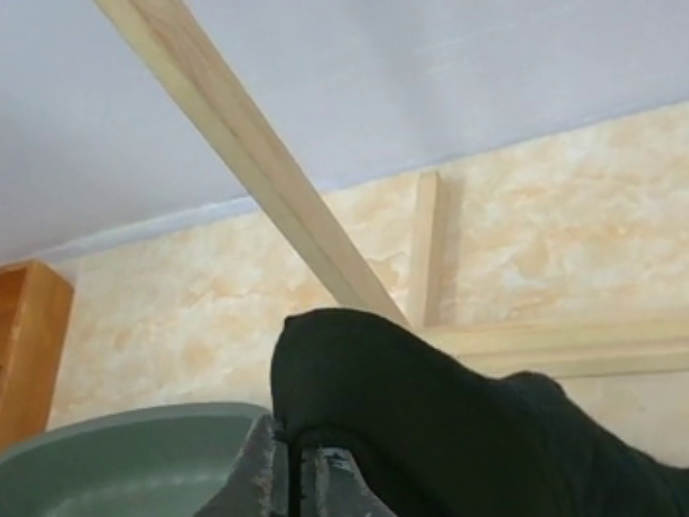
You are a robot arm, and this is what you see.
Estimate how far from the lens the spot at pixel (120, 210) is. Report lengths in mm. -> 651
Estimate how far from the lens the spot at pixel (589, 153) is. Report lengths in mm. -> 536
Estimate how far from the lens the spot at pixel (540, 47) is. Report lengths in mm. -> 509
